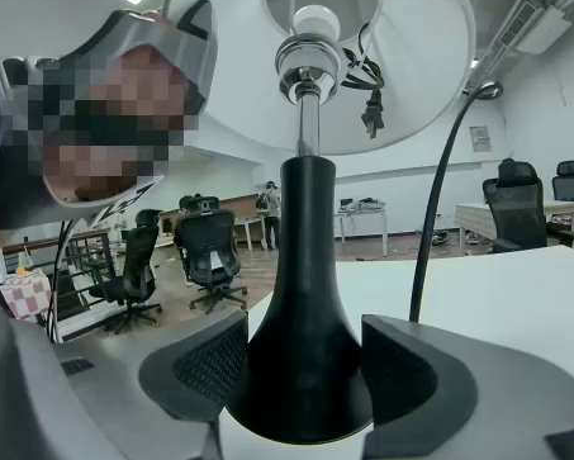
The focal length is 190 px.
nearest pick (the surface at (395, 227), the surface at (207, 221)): The surface at (207, 221).
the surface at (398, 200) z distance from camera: 3.76 meters.
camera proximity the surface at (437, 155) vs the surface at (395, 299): The surface at (395, 299).
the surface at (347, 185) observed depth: 4.15 meters.
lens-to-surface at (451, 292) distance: 0.30 meters.
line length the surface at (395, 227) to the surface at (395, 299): 4.20 meters.
